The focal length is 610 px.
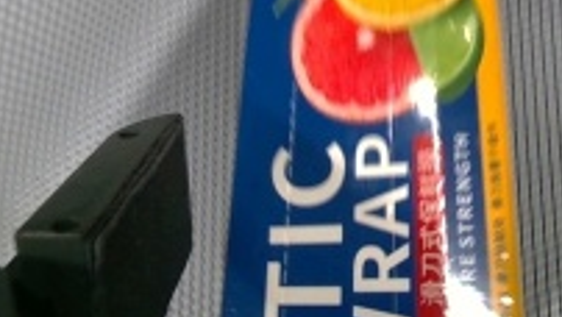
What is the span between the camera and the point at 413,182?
4.34 inches

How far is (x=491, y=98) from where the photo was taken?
0.110 metres

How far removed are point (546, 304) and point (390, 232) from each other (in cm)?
11.1

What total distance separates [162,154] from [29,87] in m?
0.169

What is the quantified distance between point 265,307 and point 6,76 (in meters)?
0.174

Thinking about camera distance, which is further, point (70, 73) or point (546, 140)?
point (70, 73)

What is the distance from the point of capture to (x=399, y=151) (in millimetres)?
113

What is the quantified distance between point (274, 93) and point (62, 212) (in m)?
0.058

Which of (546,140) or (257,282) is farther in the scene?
(546,140)

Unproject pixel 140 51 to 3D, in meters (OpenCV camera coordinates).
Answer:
(-0.052, -0.041, 0.231)

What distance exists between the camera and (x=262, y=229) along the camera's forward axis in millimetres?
116

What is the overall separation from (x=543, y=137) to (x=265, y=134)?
0.117 m

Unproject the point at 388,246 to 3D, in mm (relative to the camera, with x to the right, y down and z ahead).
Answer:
(19, 16, 108)

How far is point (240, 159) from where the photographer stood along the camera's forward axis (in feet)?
0.358

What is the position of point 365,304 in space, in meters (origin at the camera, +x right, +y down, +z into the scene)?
(0.015, 0.025, 0.107)

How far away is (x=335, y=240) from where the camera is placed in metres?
0.111

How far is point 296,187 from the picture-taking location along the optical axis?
0.382ft

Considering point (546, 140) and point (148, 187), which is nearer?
point (148, 187)

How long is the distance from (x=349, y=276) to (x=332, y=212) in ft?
0.039

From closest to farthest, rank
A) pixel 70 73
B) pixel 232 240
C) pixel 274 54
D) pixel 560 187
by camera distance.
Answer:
pixel 232 240, pixel 274 54, pixel 560 187, pixel 70 73

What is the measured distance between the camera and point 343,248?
110mm

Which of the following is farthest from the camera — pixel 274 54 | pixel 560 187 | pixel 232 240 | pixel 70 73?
pixel 70 73

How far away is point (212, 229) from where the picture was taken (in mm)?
216
